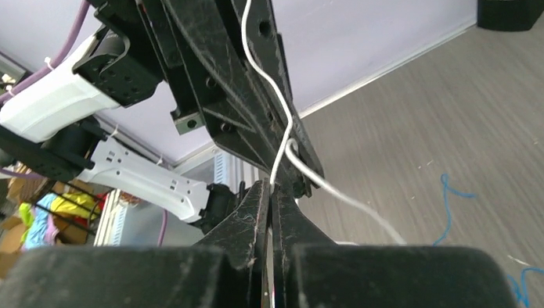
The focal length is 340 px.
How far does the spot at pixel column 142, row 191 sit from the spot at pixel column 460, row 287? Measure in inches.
approx. 21.8 inches
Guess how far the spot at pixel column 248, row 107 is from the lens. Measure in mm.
approx. 163 millimeters
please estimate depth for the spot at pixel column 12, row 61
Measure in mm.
approx. 700 millimeters
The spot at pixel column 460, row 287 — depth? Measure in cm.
approx. 3.2 centimeters
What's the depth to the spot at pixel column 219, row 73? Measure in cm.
approx. 16.2 centimeters
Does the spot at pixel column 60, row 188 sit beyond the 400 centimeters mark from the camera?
no
